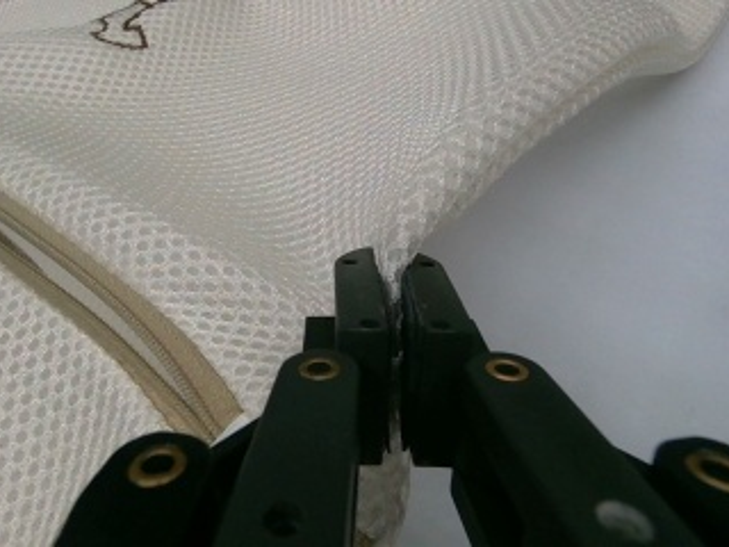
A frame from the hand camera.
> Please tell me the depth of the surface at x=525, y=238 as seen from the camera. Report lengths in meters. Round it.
0.18
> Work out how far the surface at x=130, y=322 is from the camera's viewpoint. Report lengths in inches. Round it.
5
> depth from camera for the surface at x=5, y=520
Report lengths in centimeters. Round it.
10
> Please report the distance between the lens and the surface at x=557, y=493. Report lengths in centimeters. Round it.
5
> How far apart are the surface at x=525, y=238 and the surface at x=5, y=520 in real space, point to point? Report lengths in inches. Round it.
6
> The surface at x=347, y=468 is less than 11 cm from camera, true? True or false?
true
